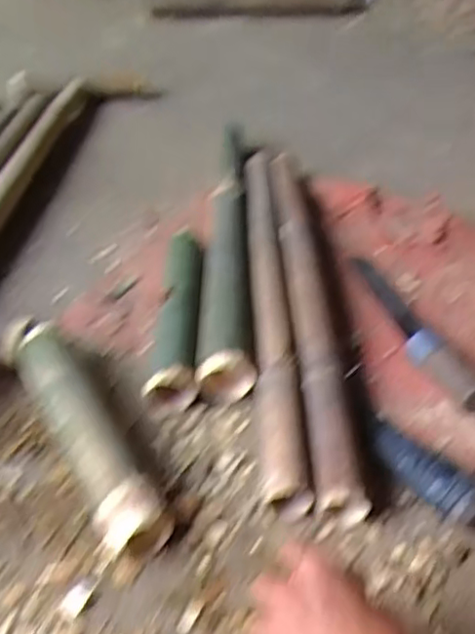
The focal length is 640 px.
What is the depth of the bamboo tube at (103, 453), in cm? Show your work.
Opposite edges: (37, 323), (152, 553)
Real size ≈ 24.2 cm
Size in pixels = √((152 - 37)² + (553 - 323)²) = 257 px
Depth = focal length × real size / size in pixels = 640 × 24.2 / 257 = 60.3 cm
